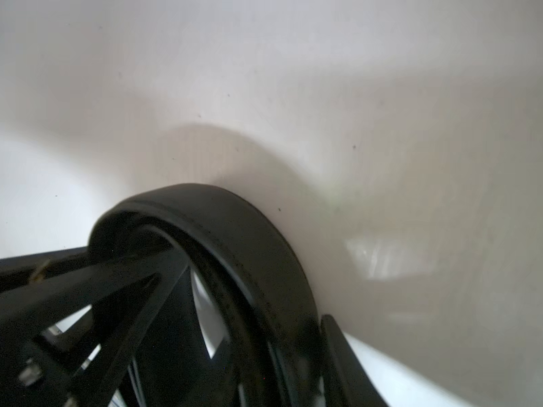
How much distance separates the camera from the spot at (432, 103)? 7.0 cm
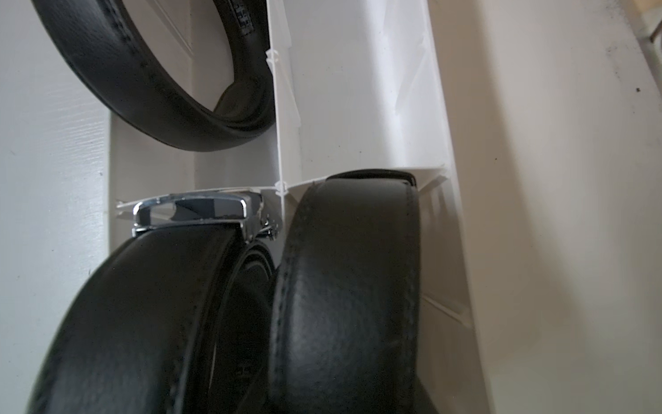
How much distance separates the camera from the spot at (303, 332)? 7.2 cm
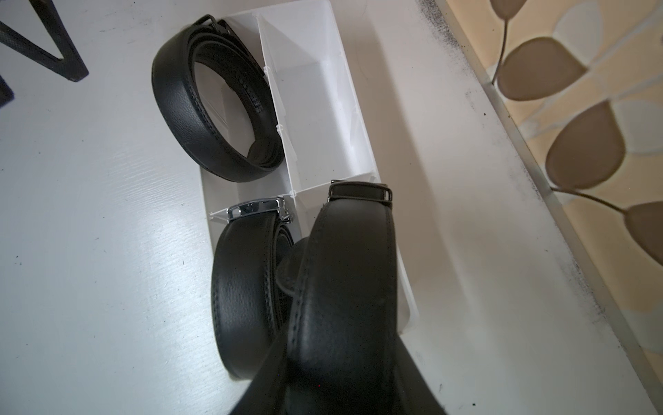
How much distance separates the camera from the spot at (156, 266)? 27.0 cm
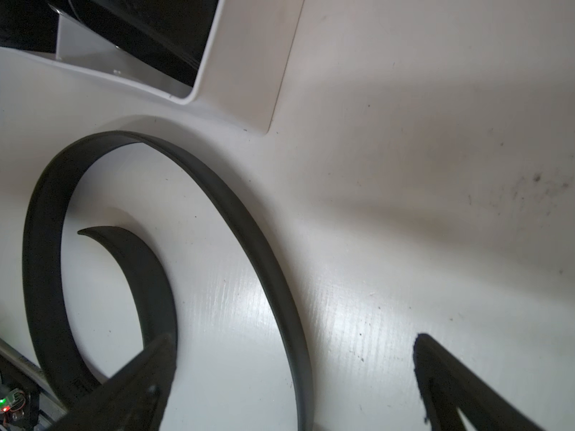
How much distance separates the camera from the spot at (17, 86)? 31.1 cm
